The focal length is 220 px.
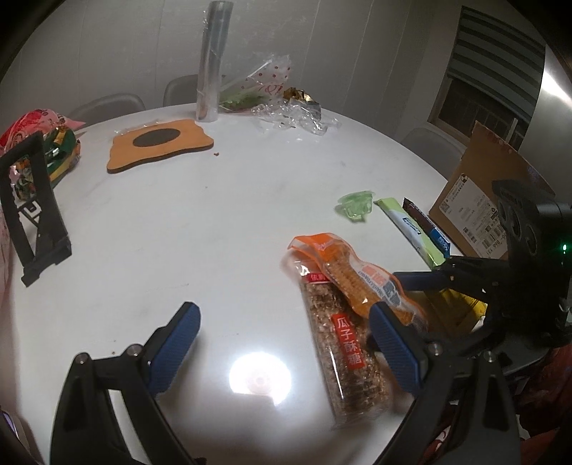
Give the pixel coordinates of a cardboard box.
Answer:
(476, 200)

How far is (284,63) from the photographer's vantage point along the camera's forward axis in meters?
0.396

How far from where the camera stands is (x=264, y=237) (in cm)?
20.7

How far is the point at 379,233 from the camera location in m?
0.247

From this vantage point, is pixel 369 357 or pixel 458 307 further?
pixel 458 307

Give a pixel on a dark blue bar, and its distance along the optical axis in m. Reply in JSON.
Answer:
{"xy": [429, 229], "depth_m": 0.246}

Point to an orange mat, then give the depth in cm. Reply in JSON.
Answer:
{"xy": [157, 145], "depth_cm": 29.6}

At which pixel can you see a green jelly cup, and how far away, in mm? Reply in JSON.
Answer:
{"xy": [354, 206], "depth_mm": 245}

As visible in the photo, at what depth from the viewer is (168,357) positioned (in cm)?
7.2

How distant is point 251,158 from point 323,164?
121mm

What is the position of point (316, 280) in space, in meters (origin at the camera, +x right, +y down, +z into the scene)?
(0.025, 0.030, 0.172)

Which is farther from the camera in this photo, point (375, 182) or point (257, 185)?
point (375, 182)

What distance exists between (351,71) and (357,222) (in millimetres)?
1445

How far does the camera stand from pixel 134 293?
0.141 meters

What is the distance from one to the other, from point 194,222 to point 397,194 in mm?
319

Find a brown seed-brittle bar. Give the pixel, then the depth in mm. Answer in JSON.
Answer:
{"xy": [343, 343], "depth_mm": 134}

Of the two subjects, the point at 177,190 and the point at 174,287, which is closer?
the point at 174,287

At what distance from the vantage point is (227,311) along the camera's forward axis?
150mm

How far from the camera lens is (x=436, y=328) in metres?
0.161

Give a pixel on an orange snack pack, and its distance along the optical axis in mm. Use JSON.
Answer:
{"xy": [352, 277], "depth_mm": 159}

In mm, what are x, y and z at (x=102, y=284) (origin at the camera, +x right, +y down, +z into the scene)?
(-156, 36, 136)

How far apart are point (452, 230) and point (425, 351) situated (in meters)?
0.295

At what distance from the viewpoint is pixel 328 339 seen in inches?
5.42
